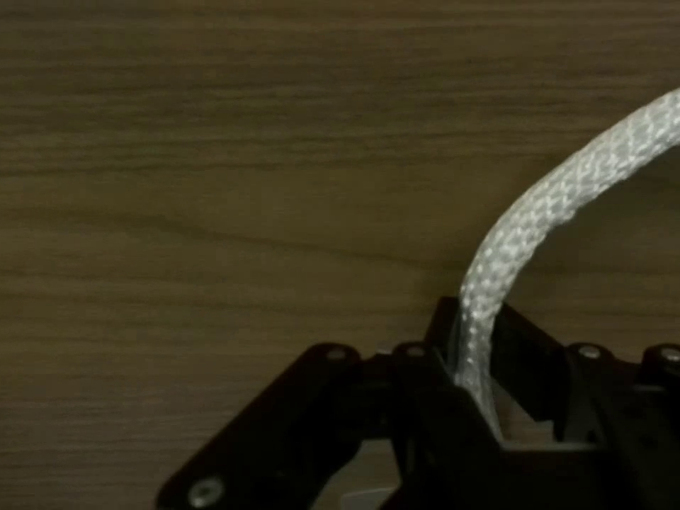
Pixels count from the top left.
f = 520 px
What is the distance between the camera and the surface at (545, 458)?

84 mm.

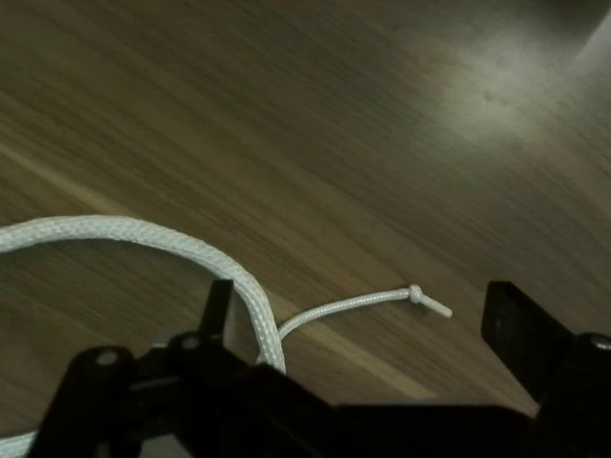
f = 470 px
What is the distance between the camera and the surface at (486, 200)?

306 mm.

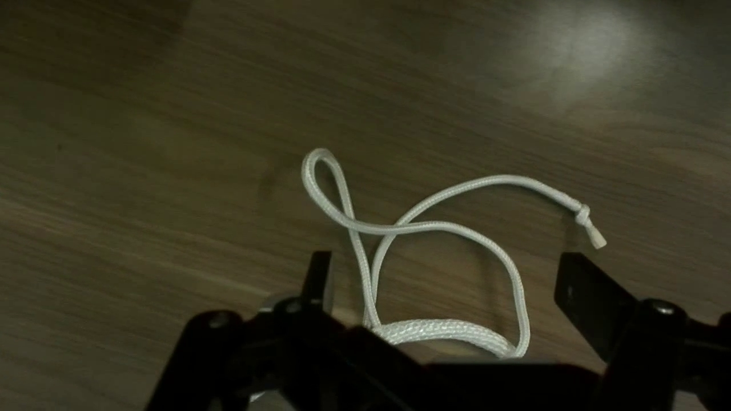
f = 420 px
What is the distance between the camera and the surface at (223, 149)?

253 mm.

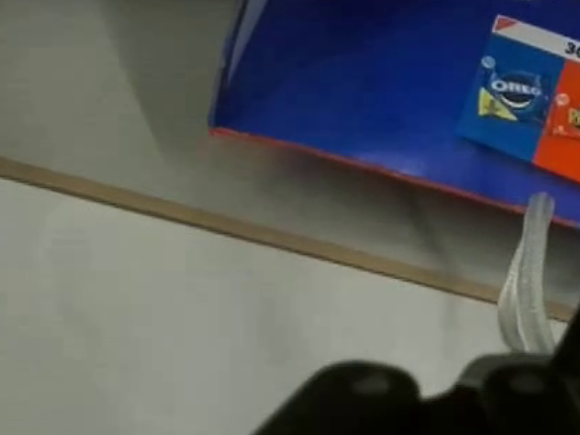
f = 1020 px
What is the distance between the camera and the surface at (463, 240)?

353 mm.

